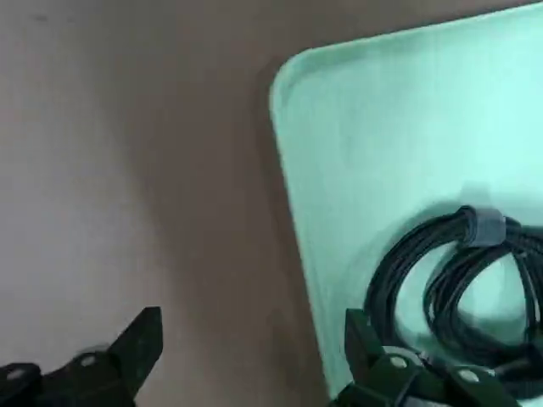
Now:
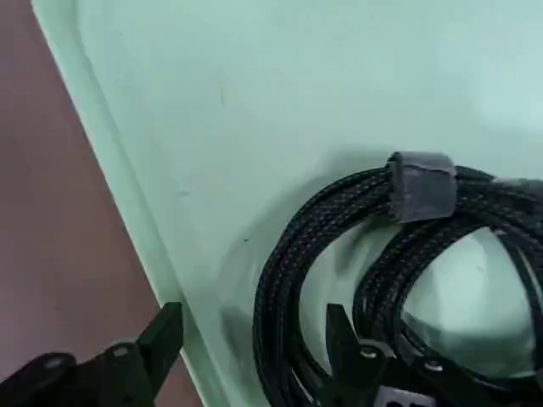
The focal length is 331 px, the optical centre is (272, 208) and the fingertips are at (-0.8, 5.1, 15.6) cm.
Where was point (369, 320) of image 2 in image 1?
[437, 310]
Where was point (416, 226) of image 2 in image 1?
[474, 250]
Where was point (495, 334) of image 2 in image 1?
[504, 318]
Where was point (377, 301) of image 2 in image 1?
[443, 297]
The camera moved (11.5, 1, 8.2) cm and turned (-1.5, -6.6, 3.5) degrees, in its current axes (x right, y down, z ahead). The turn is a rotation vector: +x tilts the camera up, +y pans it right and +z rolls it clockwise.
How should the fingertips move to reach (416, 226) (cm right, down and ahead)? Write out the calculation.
Match in image 1: (474, 250)
Lens distortion: small
With the camera's turn undone = (474, 250) rotated by (1.5, 6.6, -3.5) degrees = (532, 230)
Disparity in x = 532 - 416 = 116 px
Pixels from centre = 532 - 272 = 260 px
Depth = (focal length · move right - pixels from centre · move ahead) / disparity = (331 · 11.5 - 260 · 8.2) / 116 = (3806.5 - 2132) / 116 = 1674.5 / 116 = 14.4 cm
Right of the camera = (x - centre x) · depth / focal length = (416 - 272) · 14.4 / 331 = 6.3 cm
Down from the camera = (y - centre y) · depth / focal length = (226 - 208) · 14.4 / 331 = 0.8 cm
Offset = (right, down, depth) - fingertips = (6.3, 0.8, 14.4) - (-0.8, 5.1, 15.6) = (7.1, -4.3, -1.2) cm
Would the fingertips close on that exact spot? no
